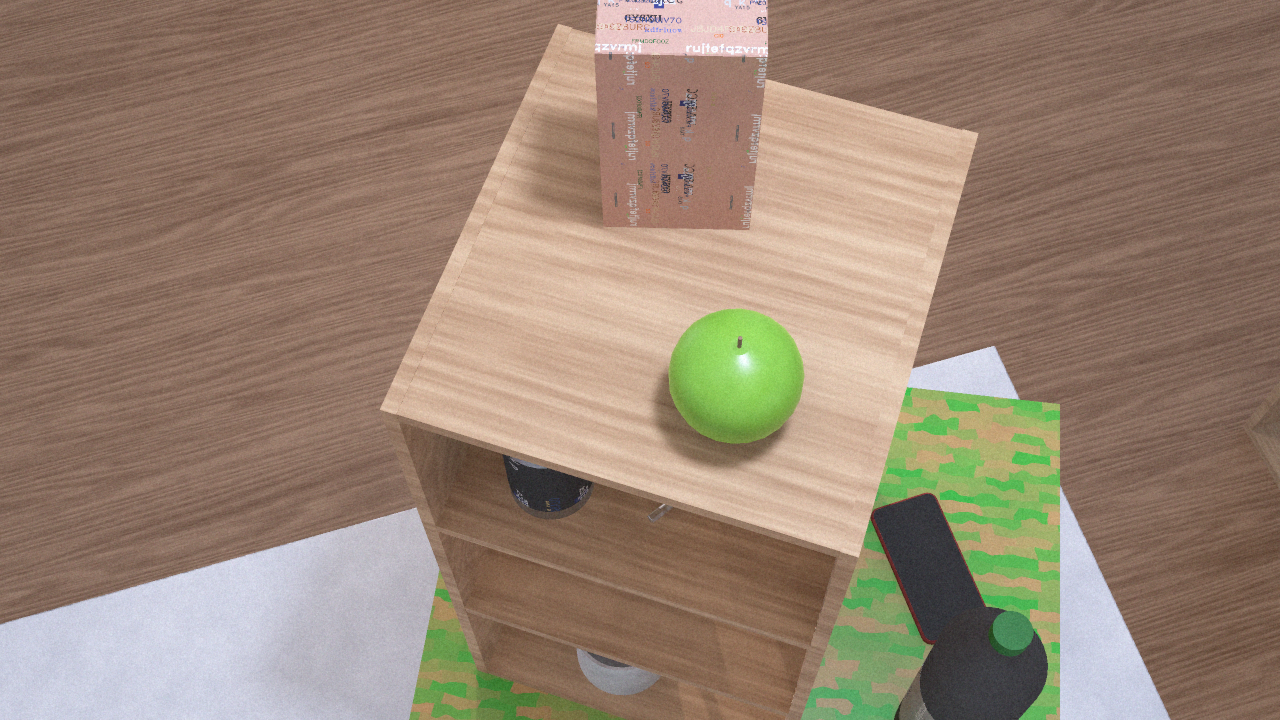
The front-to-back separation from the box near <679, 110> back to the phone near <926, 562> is 59 cm.
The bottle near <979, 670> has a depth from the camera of 113 cm.
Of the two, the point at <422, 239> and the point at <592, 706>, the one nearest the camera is the point at <592, 706>.
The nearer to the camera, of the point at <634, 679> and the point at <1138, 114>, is the point at <634, 679>.
